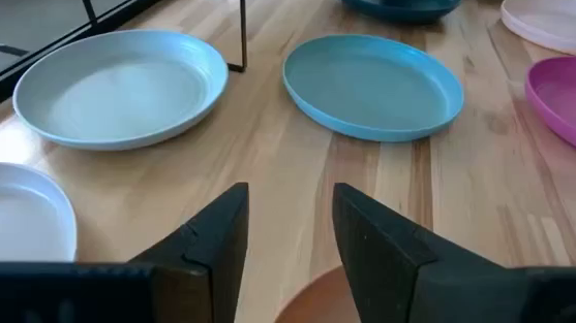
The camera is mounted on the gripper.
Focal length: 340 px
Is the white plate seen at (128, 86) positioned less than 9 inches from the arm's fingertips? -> No.
